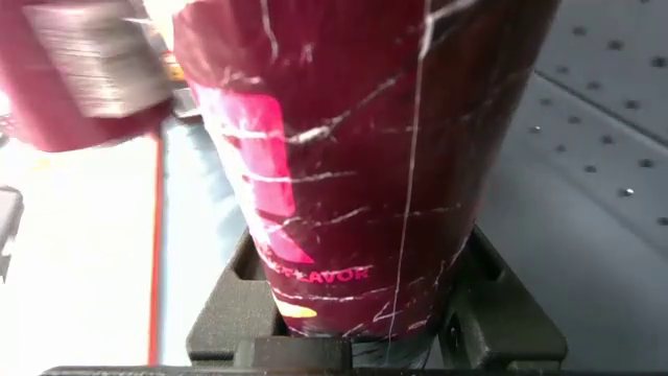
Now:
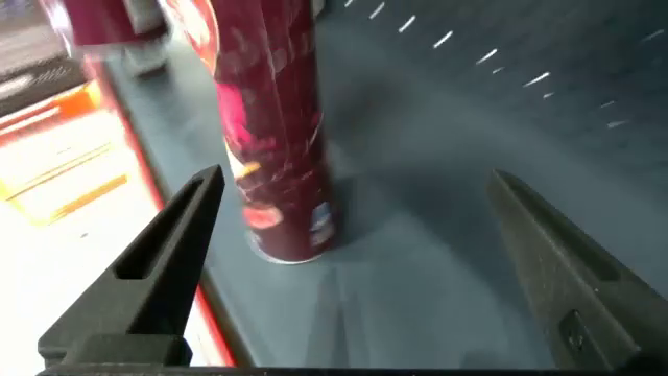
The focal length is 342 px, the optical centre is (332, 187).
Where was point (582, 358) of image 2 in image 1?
on the gripper
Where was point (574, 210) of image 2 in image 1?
out of view
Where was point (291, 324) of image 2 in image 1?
out of view
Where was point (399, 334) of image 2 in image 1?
out of view
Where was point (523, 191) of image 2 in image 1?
on the gripper
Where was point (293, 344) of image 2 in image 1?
out of view
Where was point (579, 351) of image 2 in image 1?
on the gripper
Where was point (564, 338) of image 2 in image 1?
on the gripper
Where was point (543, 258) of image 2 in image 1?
on the gripper
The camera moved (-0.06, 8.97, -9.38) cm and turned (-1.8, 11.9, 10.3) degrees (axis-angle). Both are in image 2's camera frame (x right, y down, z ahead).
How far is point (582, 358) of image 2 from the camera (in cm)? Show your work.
Same point in image 1: it moves with the camera, so can't triangulate
Depth by eye ≈ 7.5 cm
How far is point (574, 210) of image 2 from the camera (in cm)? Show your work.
Same point in image 1: out of view, so can't triangulate
Depth by eye ≈ 23.7 cm
